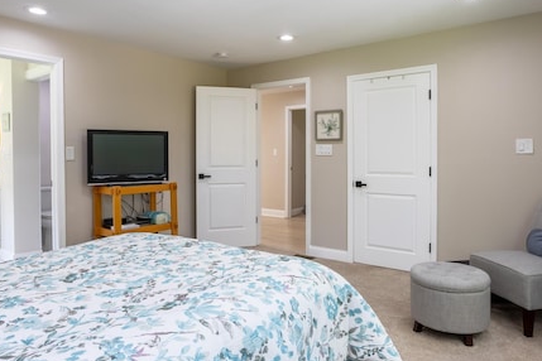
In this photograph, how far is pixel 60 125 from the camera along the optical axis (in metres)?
3.58

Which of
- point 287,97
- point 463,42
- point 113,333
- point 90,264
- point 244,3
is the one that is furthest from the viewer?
point 287,97

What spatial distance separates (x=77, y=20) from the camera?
3223 millimetres

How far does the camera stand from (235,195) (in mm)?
4921

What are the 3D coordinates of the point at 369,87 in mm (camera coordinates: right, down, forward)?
(1035, -982, 4051)

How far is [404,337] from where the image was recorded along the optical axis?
2610 millimetres

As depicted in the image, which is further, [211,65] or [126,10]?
[211,65]

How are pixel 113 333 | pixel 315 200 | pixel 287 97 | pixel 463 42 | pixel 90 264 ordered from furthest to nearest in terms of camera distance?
pixel 287 97
pixel 315 200
pixel 463 42
pixel 90 264
pixel 113 333

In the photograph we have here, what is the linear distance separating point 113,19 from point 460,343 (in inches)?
139

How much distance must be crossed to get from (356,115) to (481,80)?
1.22 m

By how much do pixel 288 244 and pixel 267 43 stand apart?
2580 millimetres

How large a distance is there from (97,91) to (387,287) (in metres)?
3.32

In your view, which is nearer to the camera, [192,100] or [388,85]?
[388,85]

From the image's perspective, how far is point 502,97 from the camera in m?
3.35

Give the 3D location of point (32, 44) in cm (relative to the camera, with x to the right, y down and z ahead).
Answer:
(-207, -118, 330)

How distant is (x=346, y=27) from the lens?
344 cm

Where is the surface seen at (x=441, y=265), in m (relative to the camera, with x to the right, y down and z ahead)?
(1.18, 0.58, 2.76)

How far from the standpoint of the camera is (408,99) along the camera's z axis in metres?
3.83

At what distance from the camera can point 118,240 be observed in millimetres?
2255

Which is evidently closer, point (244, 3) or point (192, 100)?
point (244, 3)

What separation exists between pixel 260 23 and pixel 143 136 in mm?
1751

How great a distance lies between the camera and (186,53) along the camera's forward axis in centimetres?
438

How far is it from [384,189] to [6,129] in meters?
4.22
